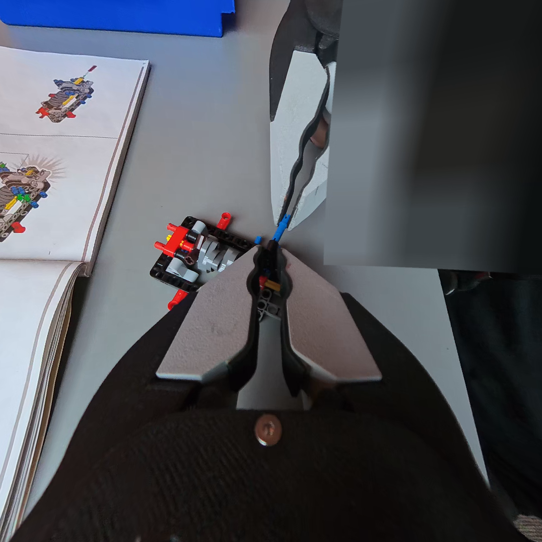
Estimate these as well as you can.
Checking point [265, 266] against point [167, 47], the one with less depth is point [265, 266].
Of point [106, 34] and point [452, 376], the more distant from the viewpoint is point [106, 34].
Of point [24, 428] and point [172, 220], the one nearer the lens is point [24, 428].
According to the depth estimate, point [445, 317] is 7.1 inches from the camera.
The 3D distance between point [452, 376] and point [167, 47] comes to 18.1 inches.
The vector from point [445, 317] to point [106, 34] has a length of 19.4 inches.
